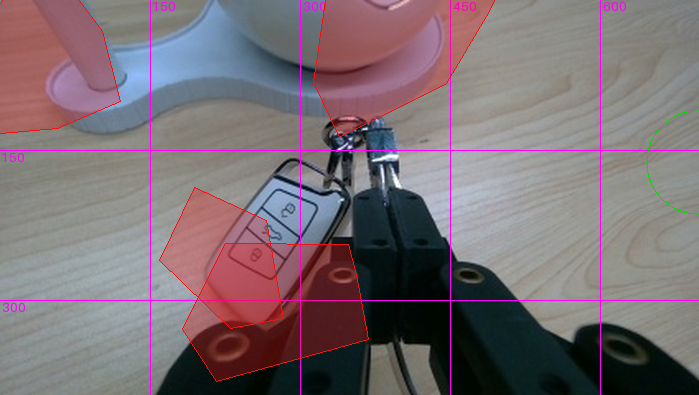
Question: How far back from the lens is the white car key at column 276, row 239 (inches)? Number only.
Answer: 5.7

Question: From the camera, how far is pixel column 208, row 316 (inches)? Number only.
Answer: 5.9

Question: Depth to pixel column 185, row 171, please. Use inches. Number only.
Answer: 7.4

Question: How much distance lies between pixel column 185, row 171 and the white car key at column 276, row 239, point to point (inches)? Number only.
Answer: 3.1

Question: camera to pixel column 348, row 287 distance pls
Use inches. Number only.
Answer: 2.7

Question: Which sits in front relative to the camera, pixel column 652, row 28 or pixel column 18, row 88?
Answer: pixel column 18, row 88

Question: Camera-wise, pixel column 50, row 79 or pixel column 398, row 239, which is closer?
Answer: pixel column 398, row 239

